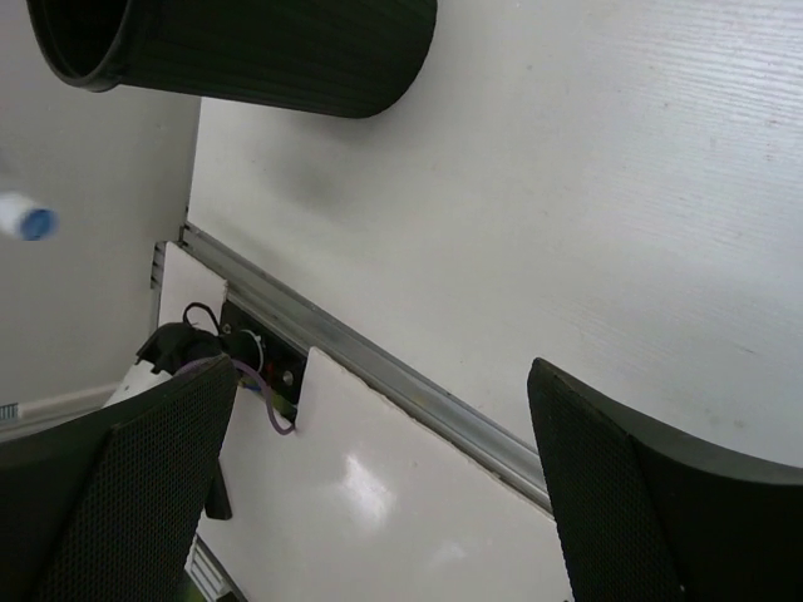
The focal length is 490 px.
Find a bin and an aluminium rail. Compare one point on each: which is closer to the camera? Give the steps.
Bin: at (252, 52), depth ~ 34.6 cm
Aluminium rail: at (378, 364), depth ~ 55.6 cm
Compare the depths: 34.6 < 55.6
Answer: bin
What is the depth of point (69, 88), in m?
0.674
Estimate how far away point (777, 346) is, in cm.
31.8
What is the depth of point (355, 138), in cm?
54.0
